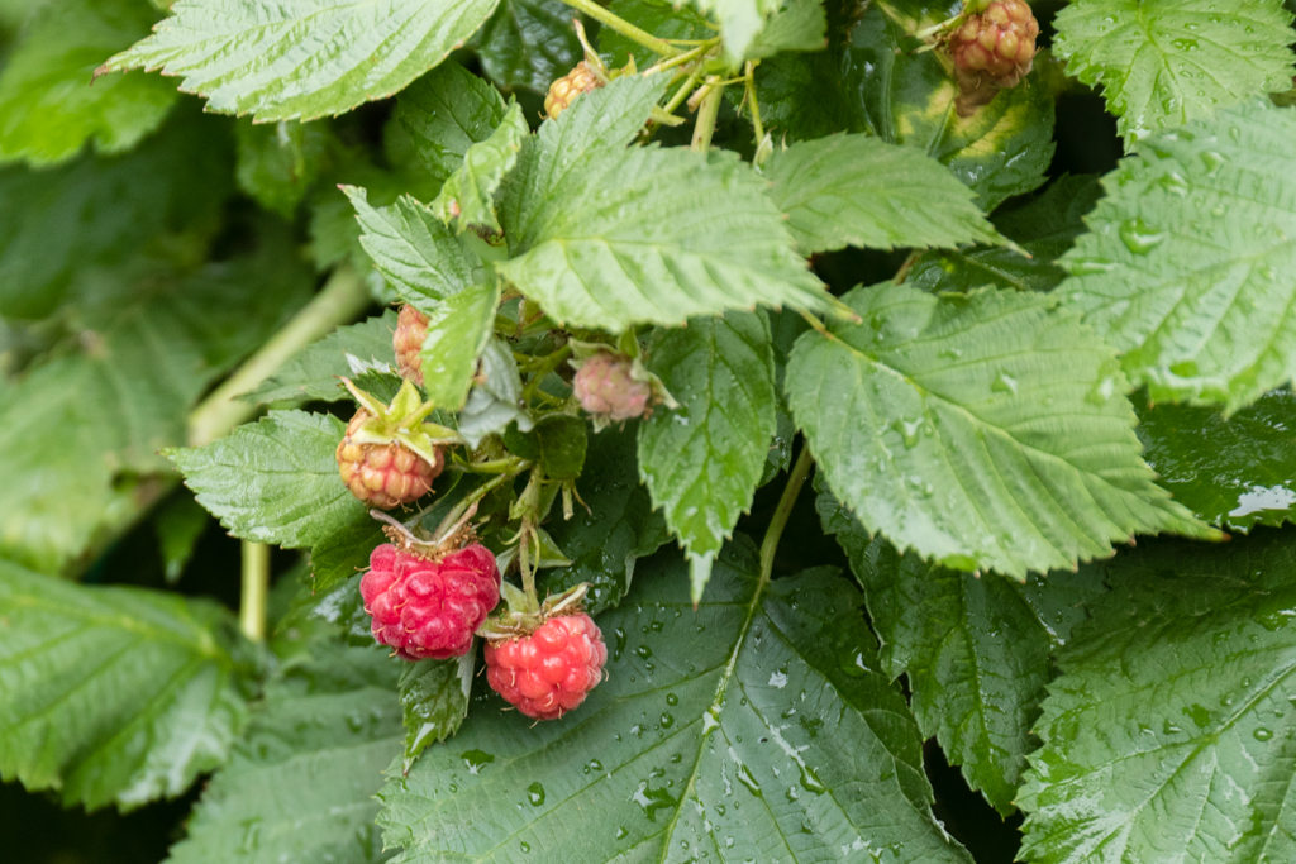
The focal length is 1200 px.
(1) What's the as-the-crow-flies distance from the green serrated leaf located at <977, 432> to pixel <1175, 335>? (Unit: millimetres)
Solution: 25 mm.
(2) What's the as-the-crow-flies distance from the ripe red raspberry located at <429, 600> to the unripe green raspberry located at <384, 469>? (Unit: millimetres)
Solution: 18 mm.
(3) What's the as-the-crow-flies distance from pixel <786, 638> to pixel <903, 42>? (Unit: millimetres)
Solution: 92 mm.
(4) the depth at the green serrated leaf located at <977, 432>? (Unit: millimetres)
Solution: 145 mm.
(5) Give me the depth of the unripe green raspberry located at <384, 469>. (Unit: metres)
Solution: 0.151 m.
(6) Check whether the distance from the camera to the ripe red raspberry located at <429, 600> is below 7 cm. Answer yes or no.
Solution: No.
